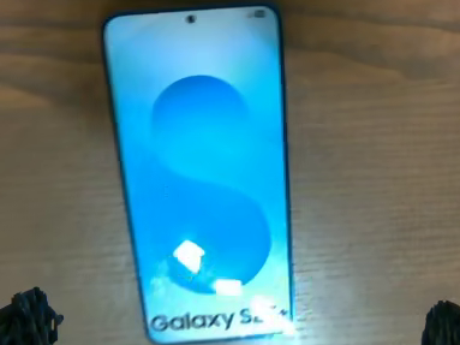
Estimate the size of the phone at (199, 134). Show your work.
Actual size ≈ 15.4 cm
Edge pixels: (190, 10), (214, 339)
Apparent size = √((214 − 190)² + (339 − 10)²) = 330 px
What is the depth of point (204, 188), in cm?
17.7
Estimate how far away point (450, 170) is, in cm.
19.2
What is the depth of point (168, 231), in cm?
18.1
